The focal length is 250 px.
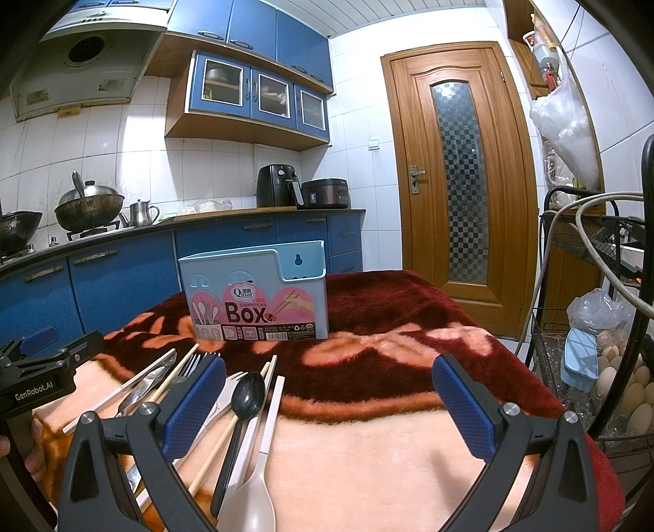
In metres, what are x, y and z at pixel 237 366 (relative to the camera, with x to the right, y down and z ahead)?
(-0.090, 0.083, 0.232)

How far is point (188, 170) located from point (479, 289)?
1819 mm

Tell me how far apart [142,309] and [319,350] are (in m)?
0.687

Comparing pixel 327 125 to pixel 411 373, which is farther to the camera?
pixel 327 125

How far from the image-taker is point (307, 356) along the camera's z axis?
25.0 cm

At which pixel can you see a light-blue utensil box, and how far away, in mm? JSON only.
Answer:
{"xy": [256, 297], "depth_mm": 282}

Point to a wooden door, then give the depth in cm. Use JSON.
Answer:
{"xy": [458, 172], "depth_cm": 122.2}

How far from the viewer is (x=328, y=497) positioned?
0.318 feet

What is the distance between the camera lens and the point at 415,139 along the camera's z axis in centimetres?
130.3

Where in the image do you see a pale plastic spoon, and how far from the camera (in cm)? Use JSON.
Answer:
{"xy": [251, 491], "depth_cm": 9.9}

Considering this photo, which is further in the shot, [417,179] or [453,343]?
[417,179]

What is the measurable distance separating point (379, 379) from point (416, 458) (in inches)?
3.52

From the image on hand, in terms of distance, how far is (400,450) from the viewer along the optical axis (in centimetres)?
12.3

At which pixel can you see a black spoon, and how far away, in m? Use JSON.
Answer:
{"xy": [245, 395], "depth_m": 0.161}

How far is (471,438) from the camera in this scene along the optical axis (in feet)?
0.211

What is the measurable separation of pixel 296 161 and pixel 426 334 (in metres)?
1.861

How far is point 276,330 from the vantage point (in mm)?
295

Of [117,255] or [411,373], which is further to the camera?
[117,255]

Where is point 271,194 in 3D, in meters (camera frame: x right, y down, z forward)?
(-0.307, -0.492, 1.296)

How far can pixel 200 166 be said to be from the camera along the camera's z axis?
1.183 meters

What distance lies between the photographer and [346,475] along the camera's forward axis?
0.111 meters
